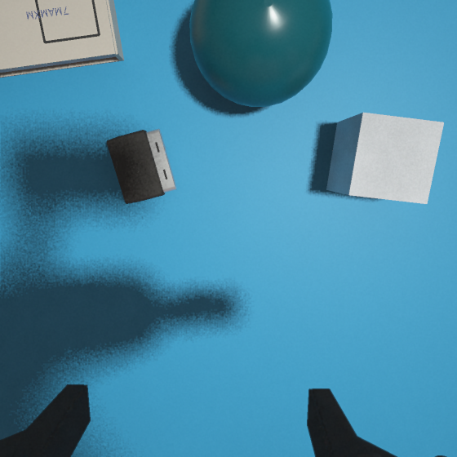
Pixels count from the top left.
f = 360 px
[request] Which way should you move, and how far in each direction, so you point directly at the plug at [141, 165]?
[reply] Left by 3.7 cm, up by 6.2 cm
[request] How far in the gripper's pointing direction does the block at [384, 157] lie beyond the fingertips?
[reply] 7.3 cm
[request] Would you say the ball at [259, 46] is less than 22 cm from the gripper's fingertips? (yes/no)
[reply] Yes
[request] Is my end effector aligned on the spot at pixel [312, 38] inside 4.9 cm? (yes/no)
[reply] No
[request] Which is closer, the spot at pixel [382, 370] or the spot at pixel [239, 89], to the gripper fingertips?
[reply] The spot at pixel [239, 89]
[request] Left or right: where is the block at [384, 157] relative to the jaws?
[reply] Right
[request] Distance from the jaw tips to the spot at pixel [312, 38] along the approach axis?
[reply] 5.6 cm
